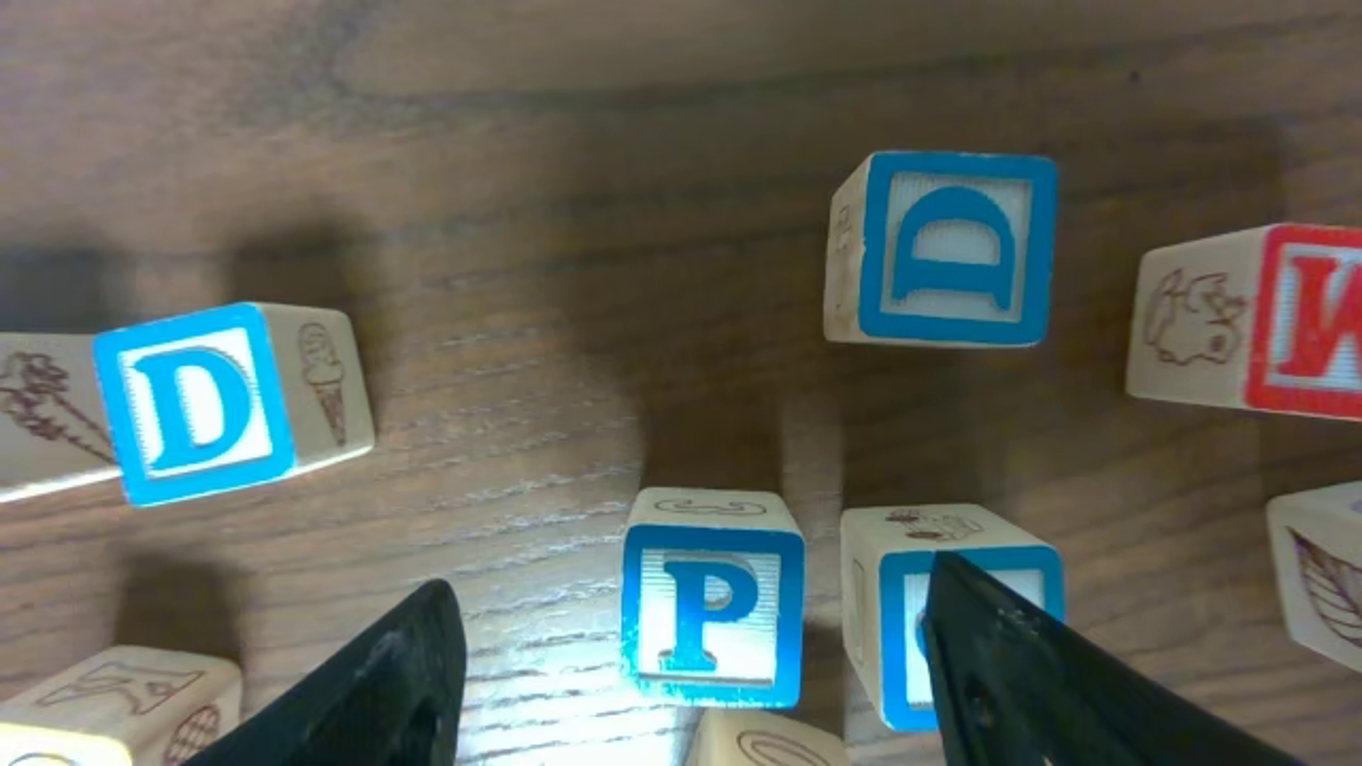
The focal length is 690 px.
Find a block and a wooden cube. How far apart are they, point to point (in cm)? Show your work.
Block: at (711, 603), depth ≈ 11.3 cm
Wooden cube: at (139, 705), depth ≈ 12.7 cm
Difference across the image ≈ 10.8 cm
Depth difference = 12.7 - 11.3 = 1.4 cm
Total distance = sqrt(difference across the image^2 + depth difference^2) = sqrt(10.8^2 + 1.4^2) = 10.9 cm
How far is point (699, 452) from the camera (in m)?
0.14
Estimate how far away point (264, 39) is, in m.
0.14
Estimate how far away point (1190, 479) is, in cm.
14.1
